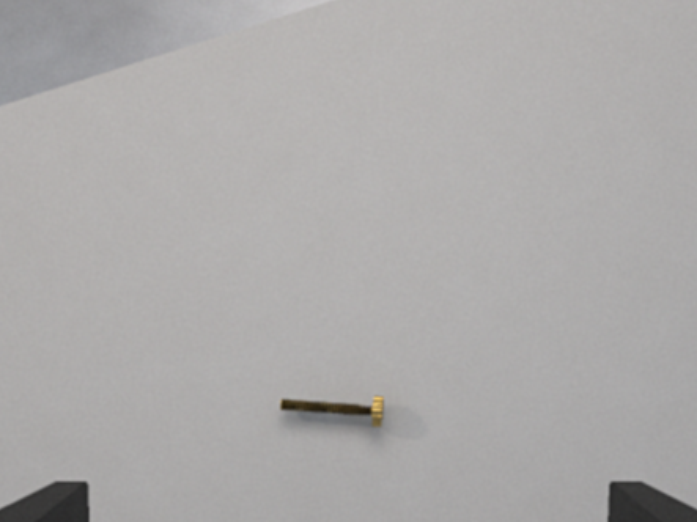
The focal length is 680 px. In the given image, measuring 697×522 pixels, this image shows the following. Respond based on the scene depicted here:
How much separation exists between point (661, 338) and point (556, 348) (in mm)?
34

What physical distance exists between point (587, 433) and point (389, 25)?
0.176 m

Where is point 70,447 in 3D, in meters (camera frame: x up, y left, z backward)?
(-0.060, 0.090, -0.221)

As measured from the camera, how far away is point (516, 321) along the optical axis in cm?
22.4

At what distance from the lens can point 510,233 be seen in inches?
9.37

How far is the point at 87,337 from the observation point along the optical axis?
0.777 ft

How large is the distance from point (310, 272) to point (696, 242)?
0.132m

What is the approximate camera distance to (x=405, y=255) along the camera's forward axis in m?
0.238

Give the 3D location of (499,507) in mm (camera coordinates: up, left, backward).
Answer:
(-74, -45, -201)

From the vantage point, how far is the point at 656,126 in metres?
0.251

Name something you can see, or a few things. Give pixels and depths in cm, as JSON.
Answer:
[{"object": "bolt", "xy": [339, 408], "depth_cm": 21.2}]

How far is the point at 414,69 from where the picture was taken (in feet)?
0.892

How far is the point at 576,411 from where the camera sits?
0.690 ft

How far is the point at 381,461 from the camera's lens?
0.688ft
